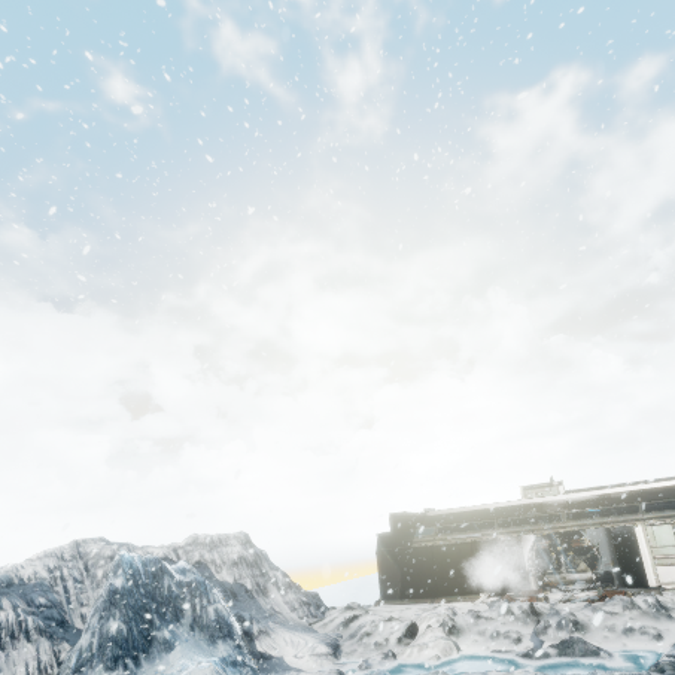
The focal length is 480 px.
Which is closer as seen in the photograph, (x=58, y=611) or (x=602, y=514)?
(x=58, y=611)

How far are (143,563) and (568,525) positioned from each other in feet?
65.7

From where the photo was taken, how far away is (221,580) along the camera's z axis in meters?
23.6

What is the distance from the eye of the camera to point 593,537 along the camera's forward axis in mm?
20260

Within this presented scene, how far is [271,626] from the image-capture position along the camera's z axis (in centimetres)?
2095

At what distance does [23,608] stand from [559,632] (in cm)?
2044

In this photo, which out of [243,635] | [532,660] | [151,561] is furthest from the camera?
[151,561]

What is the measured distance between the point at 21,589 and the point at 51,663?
13.5ft

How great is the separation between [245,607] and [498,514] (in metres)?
14.3

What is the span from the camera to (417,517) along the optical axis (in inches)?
1137

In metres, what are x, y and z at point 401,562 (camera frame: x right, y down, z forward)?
(3.74, 13.08, 25.76)

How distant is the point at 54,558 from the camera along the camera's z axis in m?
22.2

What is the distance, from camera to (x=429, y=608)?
21870mm

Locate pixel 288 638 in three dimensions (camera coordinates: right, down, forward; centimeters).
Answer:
(-207, 1336, 1997)

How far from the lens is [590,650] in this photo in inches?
567

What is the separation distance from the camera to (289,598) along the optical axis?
23.9m

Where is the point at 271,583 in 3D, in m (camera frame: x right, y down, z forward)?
(-3.32, 13.17, 24.37)

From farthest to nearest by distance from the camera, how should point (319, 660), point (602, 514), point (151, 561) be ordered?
1. point (602, 514)
2. point (151, 561)
3. point (319, 660)

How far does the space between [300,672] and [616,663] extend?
36.1ft

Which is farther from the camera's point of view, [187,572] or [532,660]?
[187,572]

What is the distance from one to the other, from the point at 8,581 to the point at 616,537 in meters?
26.2

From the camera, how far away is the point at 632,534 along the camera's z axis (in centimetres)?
1996

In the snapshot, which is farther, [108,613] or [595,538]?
[595,538]
